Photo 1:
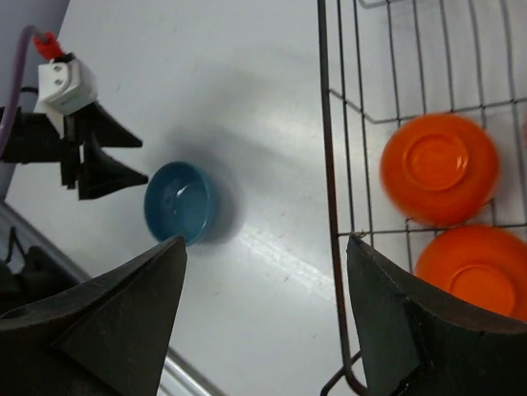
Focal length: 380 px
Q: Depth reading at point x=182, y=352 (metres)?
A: ~0.537 metres
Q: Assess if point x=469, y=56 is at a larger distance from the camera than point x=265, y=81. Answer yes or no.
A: no
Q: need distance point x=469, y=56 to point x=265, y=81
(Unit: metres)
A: ~0.244 metres
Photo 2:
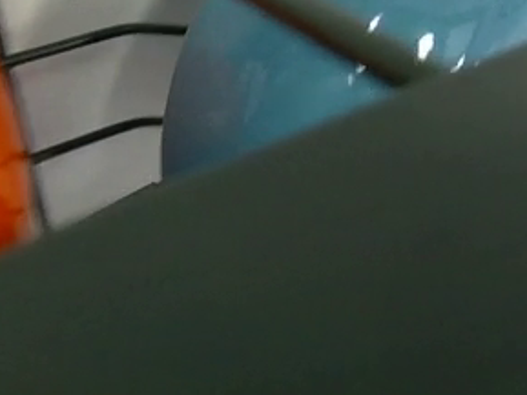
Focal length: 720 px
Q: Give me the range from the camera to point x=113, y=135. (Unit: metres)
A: ~0.193 metres
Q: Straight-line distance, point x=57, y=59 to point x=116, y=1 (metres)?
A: ~0.019 metres
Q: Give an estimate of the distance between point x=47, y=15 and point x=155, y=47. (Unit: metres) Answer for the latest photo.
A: ~0.028 metres
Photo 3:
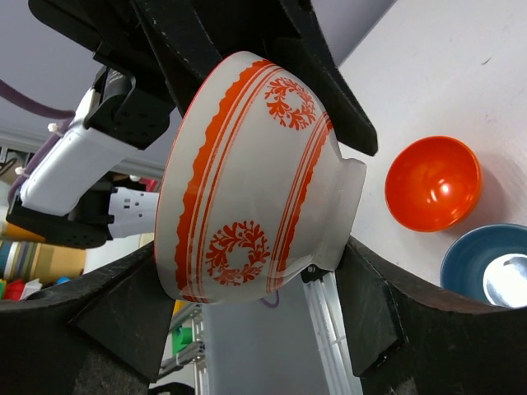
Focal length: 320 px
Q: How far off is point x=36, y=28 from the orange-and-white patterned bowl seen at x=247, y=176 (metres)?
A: ~0.657 metres
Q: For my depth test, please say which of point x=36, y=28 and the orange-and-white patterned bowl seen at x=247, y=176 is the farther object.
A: point x=36, y=28
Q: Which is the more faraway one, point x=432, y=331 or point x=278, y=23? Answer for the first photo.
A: point x=278, y=23
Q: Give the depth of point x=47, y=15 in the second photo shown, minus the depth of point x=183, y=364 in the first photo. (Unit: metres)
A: -0.367 metres
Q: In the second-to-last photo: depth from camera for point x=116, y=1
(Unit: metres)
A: ~0.172 metres
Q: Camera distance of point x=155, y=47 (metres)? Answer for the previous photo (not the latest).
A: ~0.185 metres
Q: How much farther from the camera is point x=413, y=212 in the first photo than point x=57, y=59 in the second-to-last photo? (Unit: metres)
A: 0.166 metres
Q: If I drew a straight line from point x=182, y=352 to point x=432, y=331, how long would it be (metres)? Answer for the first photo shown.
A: ~0.532 metres
